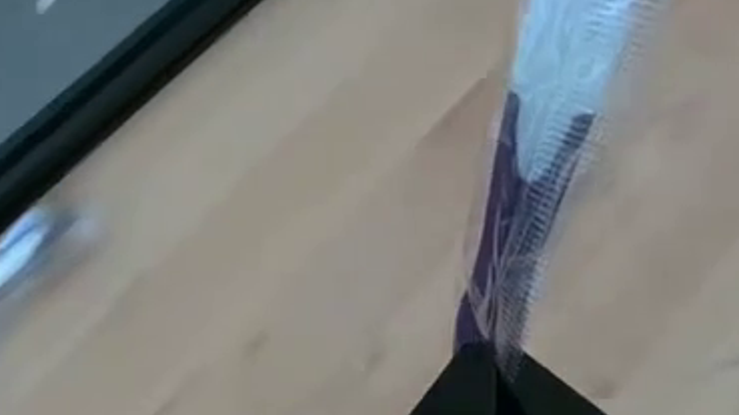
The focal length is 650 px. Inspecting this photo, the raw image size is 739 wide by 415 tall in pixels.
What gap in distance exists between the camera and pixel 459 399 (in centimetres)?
8.0

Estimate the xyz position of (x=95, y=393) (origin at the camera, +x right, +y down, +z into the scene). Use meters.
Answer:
(-0.119, 0.081, 0.288)

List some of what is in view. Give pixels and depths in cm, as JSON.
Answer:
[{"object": "wrapped toothbrush", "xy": [543, 125], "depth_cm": 9.5}]

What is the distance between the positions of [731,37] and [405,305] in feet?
0.700

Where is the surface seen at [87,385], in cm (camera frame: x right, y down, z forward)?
(-12.2, 7.8, 28.9)

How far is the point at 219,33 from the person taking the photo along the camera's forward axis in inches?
13.42

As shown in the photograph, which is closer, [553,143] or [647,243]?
[553,143]

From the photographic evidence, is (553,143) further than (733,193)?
No

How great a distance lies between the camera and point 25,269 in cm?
29.9

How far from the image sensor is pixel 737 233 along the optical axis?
28.4 centimetres

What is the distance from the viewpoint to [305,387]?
280mm

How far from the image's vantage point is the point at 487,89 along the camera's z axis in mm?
320

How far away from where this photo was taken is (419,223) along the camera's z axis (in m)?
0.300

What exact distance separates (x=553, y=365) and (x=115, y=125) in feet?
0.770

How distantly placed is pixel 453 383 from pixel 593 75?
4.9 centimetres

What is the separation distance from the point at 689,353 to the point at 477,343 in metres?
0.211

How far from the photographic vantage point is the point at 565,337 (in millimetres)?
276

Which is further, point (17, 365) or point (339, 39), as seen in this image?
point (339, 39)
